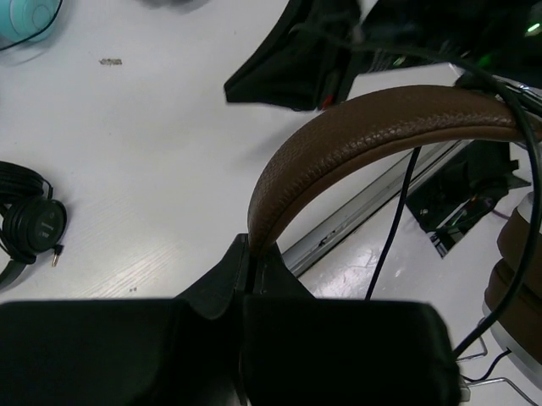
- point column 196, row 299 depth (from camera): 8 centimeters
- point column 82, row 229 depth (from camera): 44 centimeters
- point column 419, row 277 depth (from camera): 54 centimeters
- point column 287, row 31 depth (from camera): 26 centimeters
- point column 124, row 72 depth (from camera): 50 centimeters
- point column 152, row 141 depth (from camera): 48 centimeters
